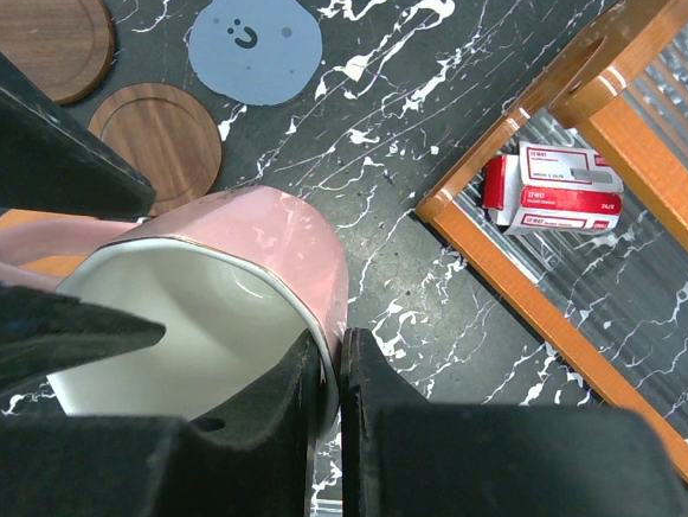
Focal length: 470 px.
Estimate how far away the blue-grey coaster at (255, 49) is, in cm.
31.8
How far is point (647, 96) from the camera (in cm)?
18.6
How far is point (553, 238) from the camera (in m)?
0.35
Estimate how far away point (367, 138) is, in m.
0.33
